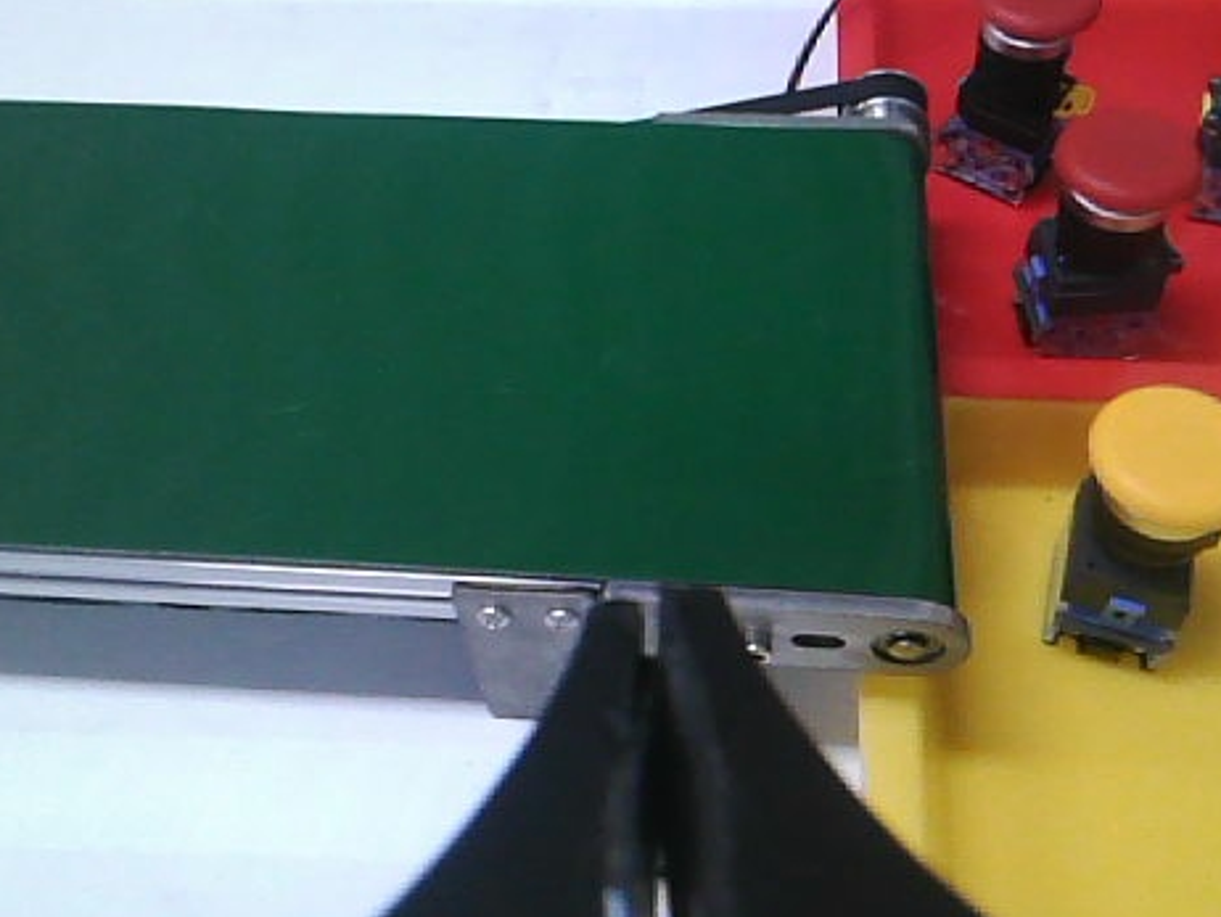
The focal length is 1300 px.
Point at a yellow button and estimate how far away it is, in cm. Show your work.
Location: (1172, 453)
Endpoints: (1143, 390), (1213, 529)
Apparent size = sqrt((1213 - 1143)^2 + (529 - 390)^2) = 156 px
Actual size: about 3.5 cm
Depth = focal length * actual size / apparent size = 1300 * 3.5 / 156 = 29.2 cm
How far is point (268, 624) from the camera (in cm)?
36.3
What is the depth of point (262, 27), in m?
0.53
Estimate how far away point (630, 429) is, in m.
0.31
